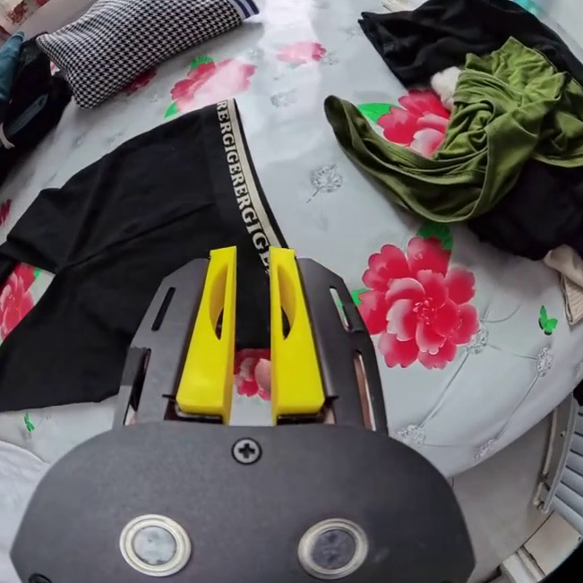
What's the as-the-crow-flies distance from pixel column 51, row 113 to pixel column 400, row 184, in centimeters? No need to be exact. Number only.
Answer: 75
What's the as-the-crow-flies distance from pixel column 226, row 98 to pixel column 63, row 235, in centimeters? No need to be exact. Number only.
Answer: 31
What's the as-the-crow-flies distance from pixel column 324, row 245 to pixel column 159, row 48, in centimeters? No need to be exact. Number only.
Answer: 48
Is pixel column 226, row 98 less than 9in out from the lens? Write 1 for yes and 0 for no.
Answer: 0
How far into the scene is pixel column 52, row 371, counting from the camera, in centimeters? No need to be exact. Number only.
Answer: 25
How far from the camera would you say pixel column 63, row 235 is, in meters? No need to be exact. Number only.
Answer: 0.24
